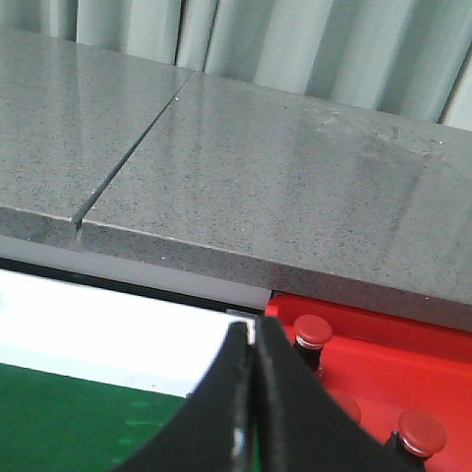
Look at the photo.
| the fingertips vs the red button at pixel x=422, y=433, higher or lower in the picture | Higher |
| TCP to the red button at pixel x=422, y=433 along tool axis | 212 mm |
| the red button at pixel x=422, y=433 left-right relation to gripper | Right |
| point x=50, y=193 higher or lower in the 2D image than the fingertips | Higher |
